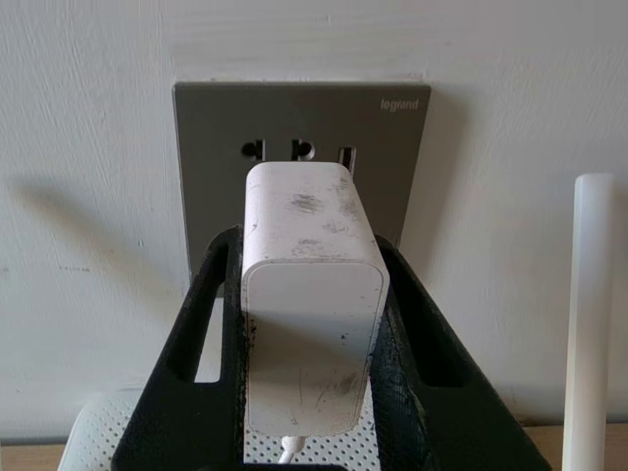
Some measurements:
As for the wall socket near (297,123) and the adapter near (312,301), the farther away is the wall socket.
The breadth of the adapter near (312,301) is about 0.029 m.
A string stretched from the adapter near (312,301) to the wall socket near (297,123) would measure 0.087 m.
